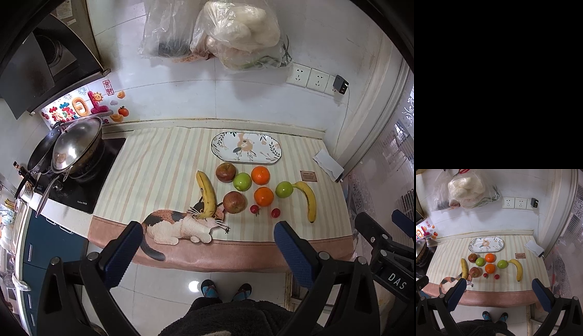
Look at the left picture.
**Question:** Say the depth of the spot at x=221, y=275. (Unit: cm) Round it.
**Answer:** 100

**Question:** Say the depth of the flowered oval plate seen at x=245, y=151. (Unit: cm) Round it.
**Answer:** 60

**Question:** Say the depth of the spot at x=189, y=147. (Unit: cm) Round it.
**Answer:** 63

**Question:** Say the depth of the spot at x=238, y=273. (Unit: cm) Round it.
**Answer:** 100

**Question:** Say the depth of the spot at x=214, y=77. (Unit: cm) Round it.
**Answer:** 50

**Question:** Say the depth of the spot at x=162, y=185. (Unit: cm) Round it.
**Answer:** 54

